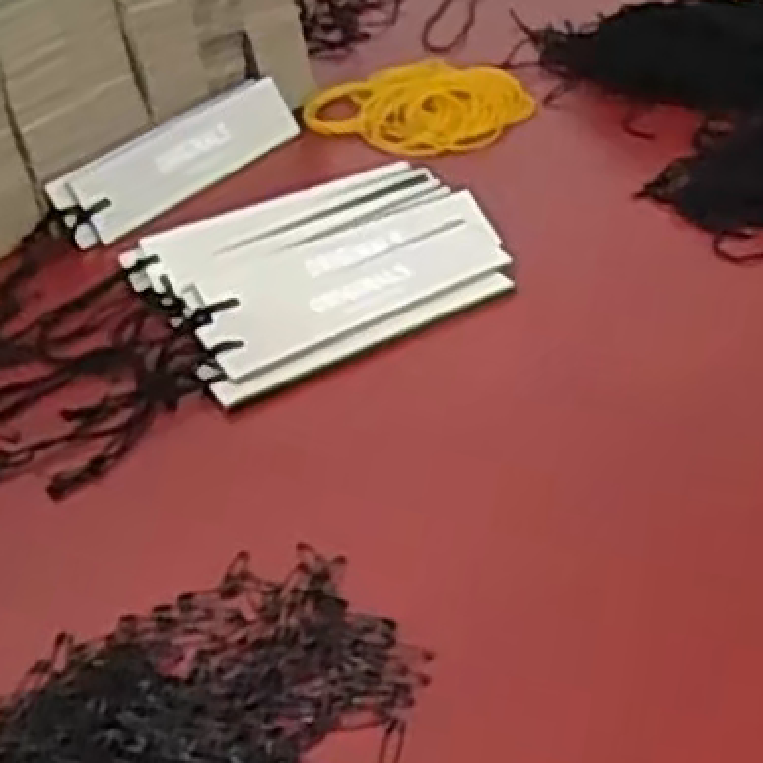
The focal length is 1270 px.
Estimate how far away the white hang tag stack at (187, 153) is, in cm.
60.9
